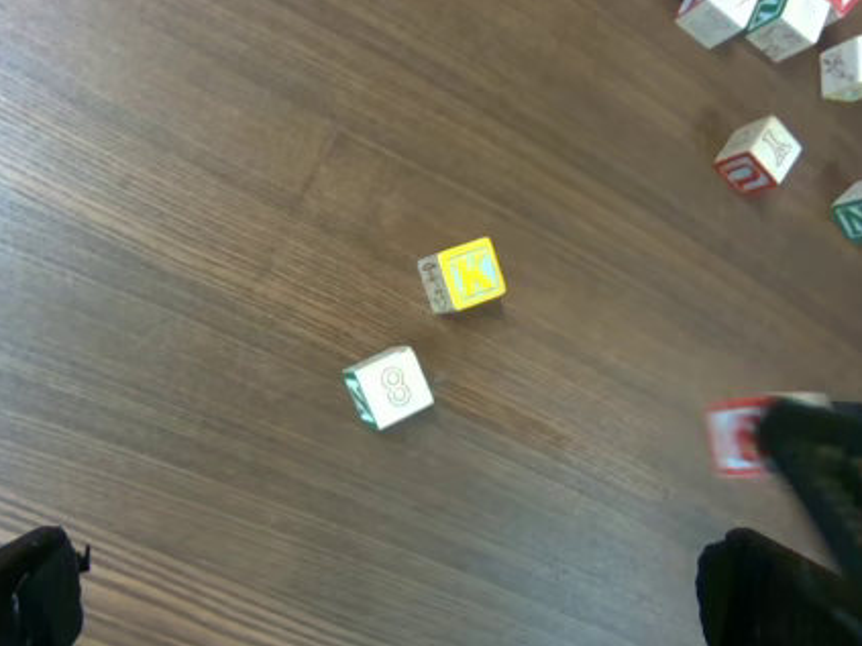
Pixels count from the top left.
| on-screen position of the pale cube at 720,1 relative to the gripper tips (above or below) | above |
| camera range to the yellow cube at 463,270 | 32 cm |
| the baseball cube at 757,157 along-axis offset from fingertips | 32 cm |
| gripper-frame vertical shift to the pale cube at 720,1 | up 8 cm |
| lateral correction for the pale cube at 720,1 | right 18 cm |
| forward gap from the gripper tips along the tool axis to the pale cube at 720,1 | 35 cm |
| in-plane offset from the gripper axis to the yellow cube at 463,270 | right 3 cm; down 4 cm |
